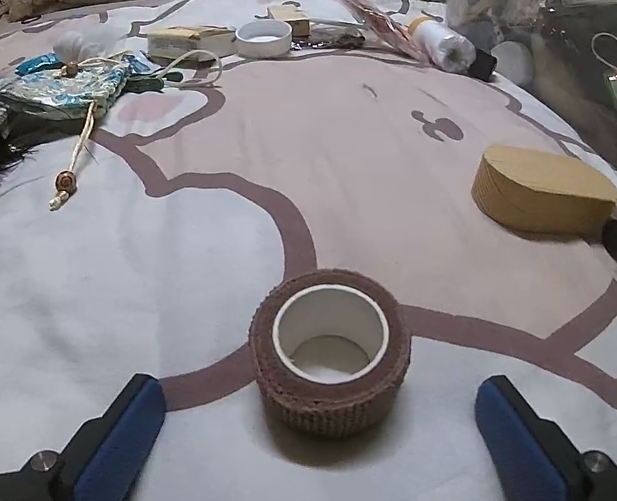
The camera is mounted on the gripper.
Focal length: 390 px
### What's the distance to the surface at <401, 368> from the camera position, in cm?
8.4cm.

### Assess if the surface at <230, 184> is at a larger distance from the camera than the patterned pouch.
nope

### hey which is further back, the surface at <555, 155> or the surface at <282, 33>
The surface at <282, 33> is more distant.

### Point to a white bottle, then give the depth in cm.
<444, 47>, 30.9cm

